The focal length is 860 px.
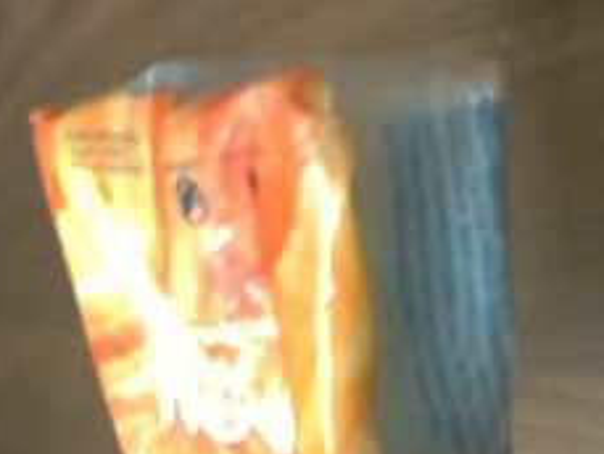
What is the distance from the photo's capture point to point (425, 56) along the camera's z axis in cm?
18.5

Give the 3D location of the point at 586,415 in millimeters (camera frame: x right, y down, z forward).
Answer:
(65, 43, 185)

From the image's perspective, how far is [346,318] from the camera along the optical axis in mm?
70

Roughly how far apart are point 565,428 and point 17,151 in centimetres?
22.6

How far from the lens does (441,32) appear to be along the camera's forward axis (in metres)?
0.180

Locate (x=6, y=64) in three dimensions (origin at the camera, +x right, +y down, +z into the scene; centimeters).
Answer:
(-9.9, -5.5, 31.1)

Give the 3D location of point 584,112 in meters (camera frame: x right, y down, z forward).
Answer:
(0.055, -0.022, 0.163)

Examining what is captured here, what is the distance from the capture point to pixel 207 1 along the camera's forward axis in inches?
8.99

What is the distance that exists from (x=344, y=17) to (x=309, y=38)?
1.2 cm

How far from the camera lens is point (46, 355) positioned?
0.376 meters

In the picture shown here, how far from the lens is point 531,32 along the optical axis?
16.5cm

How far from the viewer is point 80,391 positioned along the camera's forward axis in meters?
0.366

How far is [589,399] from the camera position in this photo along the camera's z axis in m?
0.183

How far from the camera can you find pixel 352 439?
0.072m
